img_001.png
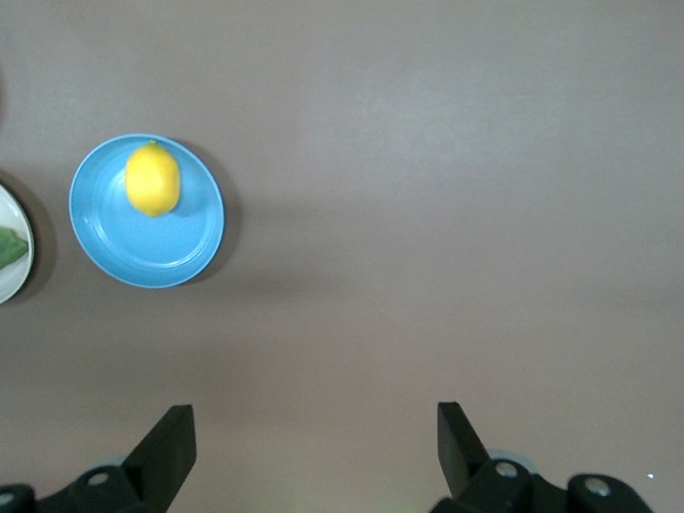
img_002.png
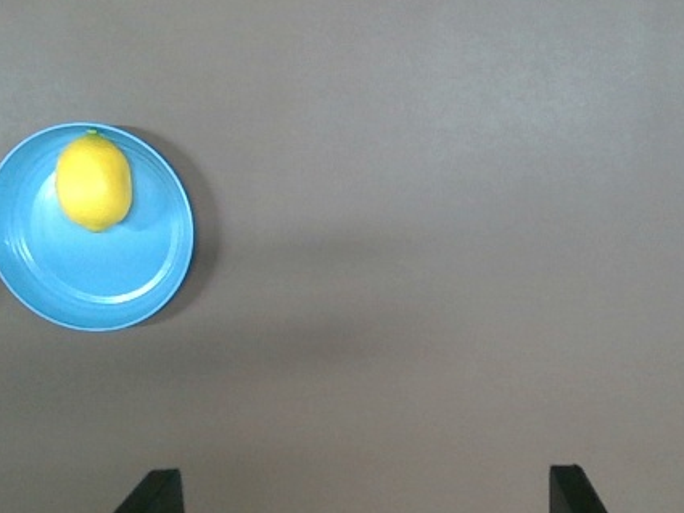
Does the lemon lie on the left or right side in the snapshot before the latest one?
Left
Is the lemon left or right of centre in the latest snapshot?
Left
